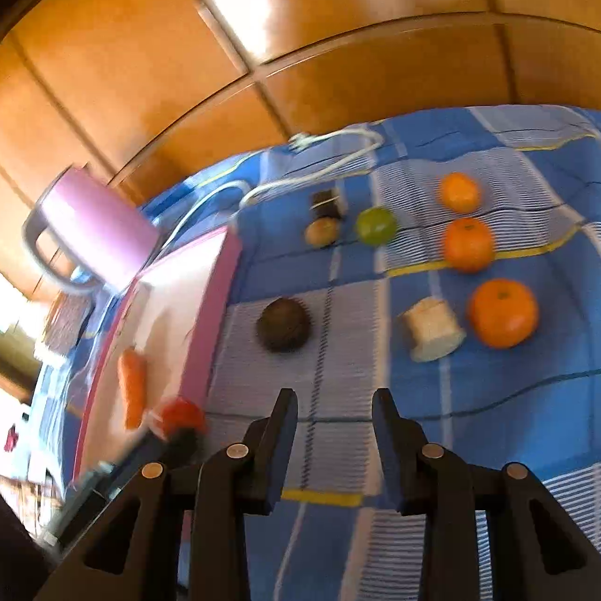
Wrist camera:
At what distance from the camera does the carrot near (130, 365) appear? 23.3 cm
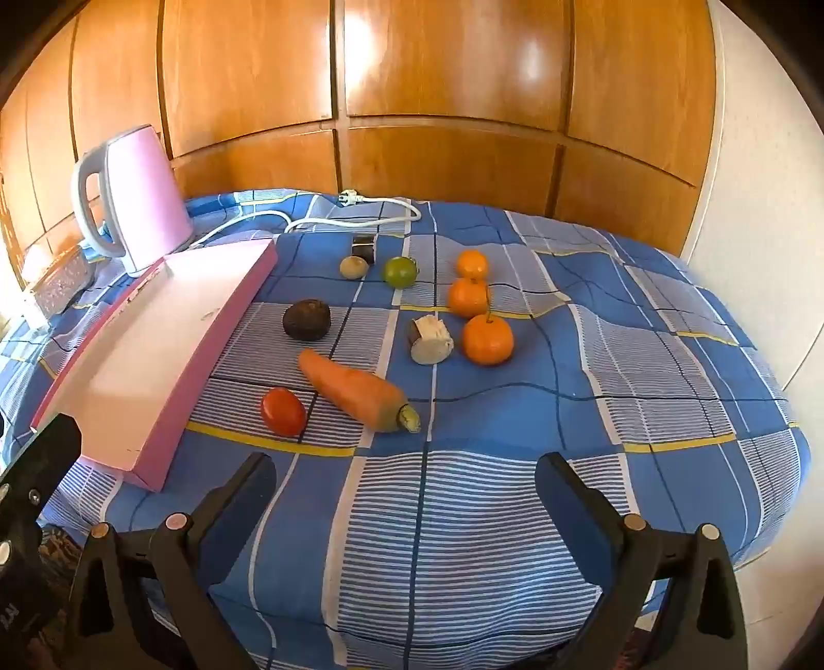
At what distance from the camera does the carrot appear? 18.0 cm
